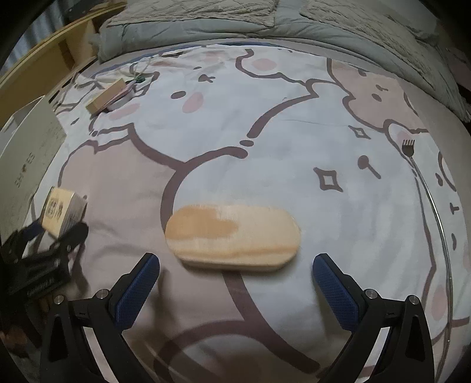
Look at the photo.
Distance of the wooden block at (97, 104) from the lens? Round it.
0.22m.

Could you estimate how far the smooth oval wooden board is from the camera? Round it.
0.11m.

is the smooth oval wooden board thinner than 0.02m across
No.

